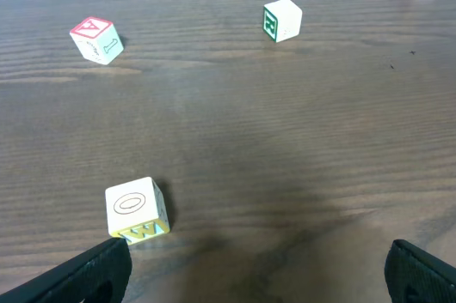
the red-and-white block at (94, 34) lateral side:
Left.
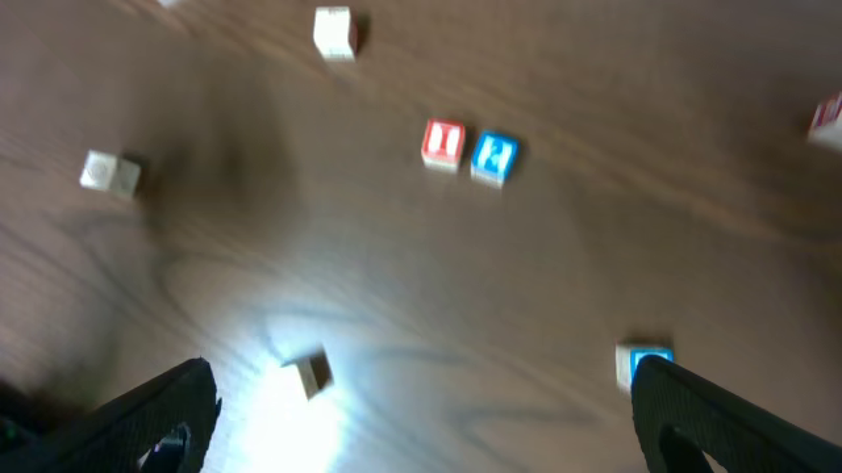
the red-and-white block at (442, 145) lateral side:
Right.
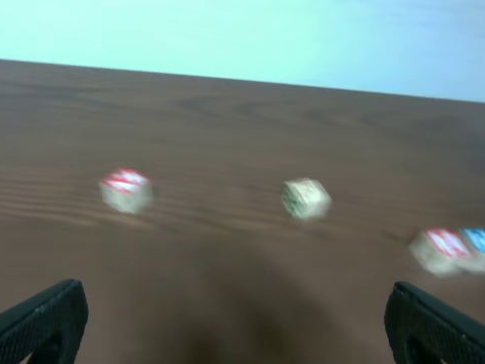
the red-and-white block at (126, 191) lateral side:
Left.
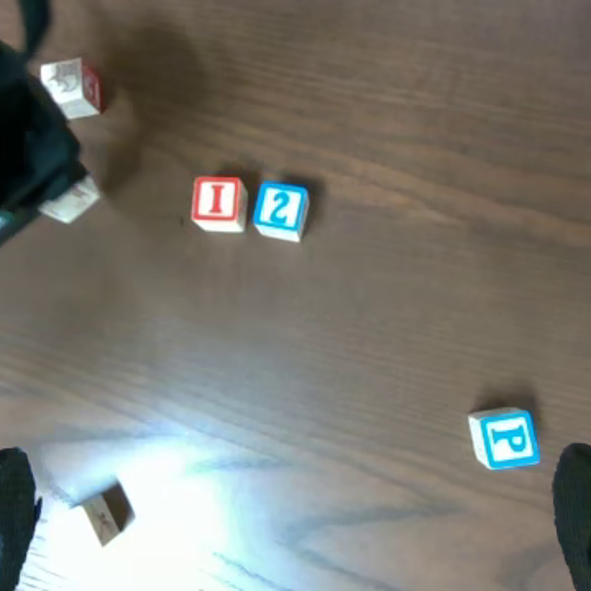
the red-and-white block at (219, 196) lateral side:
Left.
